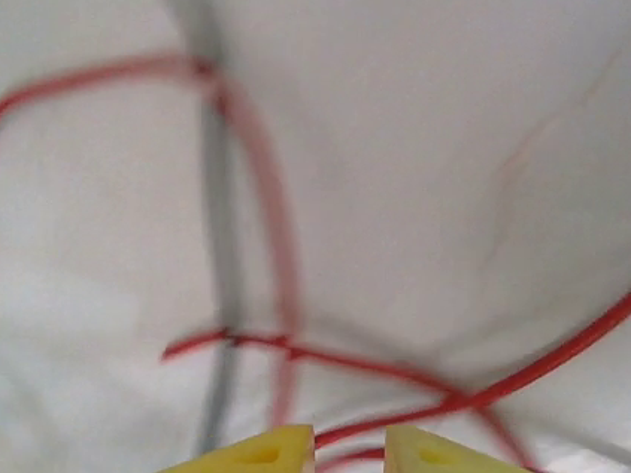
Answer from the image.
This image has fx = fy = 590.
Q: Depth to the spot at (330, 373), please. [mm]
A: Looks like 142 mm.
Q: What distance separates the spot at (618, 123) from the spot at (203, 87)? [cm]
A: approx 8.9 cm
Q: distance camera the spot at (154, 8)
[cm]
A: Roughly 14.0 cm from the viewpoint.
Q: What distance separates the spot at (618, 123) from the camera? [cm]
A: 10.2 cm from the camera.
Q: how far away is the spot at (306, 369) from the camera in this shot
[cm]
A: About 14.5 cm.
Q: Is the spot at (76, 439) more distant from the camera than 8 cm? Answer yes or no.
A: yes
